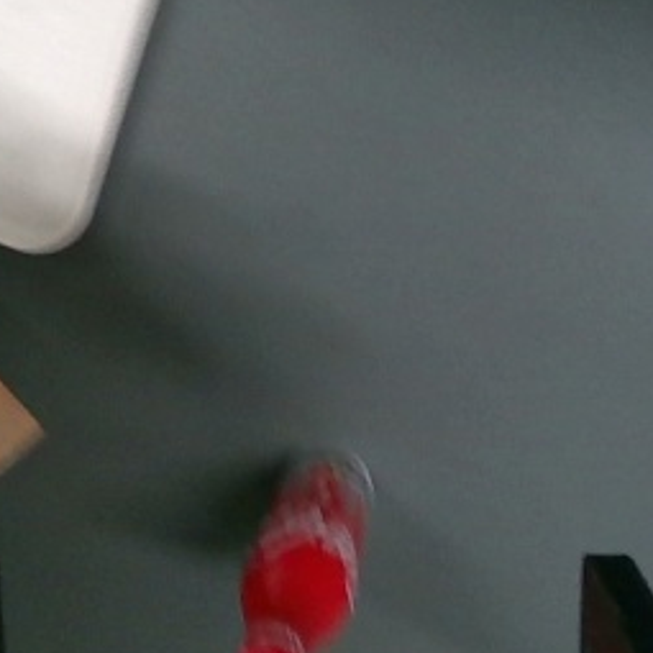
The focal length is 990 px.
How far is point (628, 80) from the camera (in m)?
0.505
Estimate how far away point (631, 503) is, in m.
0.538
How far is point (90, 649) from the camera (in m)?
0.587
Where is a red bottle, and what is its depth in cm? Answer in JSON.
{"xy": [298, 587], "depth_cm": 42.4}
